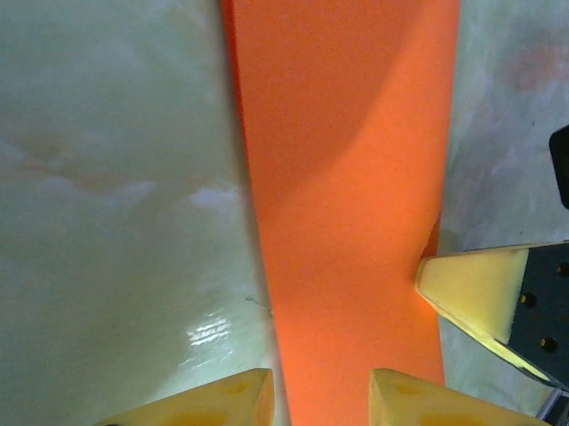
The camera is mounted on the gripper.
Tell me how much farther the gripper must advance to line up with the orange sheet at (x=343, y=82).
66 millimetres
How far should you strafe to line up with the orange sheet at (x=343, y=82)?
6 millimetres to the right
To aim straight at the orange sheet at (x=343, y=82), how far up or down in the gripper's own frame should the gripper travel?
55 millimetres up
